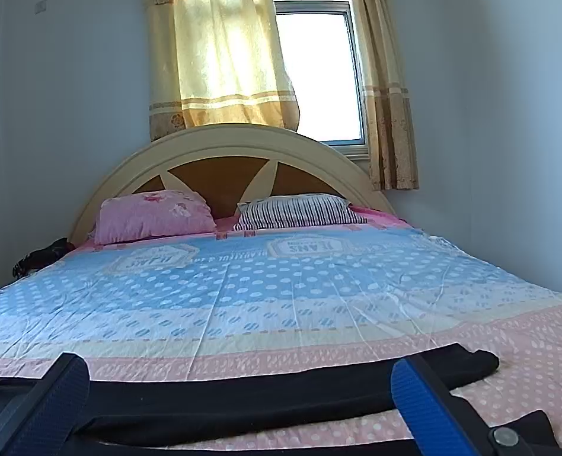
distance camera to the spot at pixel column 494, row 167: 1.9 m
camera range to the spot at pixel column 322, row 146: 2.1 m
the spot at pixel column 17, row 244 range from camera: 2.1 m
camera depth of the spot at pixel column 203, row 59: 2.0 m
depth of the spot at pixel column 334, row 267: 1.1 m
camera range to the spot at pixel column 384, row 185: 2.1 m
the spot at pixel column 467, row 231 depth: 2.3 m
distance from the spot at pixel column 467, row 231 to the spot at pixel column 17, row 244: 3.1 m
